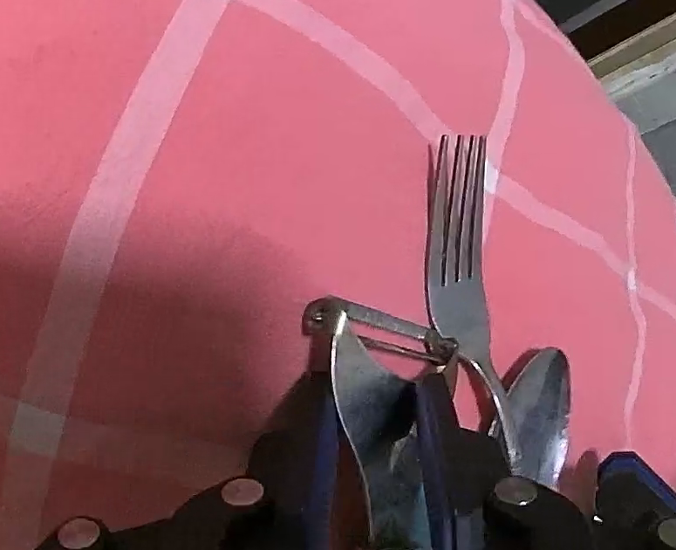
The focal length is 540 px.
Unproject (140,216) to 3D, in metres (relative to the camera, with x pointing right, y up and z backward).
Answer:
(-0.037, 0.011, -0.097)

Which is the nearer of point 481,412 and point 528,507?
point 528,507

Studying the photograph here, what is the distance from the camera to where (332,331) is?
117mm

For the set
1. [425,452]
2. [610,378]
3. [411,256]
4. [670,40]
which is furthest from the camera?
[670,40]

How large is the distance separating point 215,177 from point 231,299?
0.025 meters

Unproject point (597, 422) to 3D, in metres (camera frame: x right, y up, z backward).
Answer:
(0.098, -0.057, -0.182)

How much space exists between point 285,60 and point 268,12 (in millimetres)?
13

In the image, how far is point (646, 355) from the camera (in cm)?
21.5

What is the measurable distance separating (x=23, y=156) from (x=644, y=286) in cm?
25.0

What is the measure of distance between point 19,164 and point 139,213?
2.6 centimetres

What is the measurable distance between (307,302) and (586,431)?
0.412 ft

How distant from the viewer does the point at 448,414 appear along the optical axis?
0.348 feet

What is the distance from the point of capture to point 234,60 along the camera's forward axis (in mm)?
109

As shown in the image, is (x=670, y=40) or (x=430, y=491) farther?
(x=670, y=40)

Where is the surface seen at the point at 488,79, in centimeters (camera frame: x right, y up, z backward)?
(5.1, 6.7, -17.1)

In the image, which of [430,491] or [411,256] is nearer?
[430,491]

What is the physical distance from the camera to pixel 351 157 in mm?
128

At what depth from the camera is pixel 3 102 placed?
83 mm

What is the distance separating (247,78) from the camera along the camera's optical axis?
4.36 inches

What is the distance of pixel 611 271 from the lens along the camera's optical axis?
20.8 centimetres

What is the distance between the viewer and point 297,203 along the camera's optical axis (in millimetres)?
118

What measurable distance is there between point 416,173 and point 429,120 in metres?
0.018

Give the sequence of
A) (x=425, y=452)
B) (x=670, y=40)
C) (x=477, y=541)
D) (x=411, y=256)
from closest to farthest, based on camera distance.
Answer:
(x=477, y=541) → (x=425, y=452) → (x=411, y=256) → (x=670, y=40)
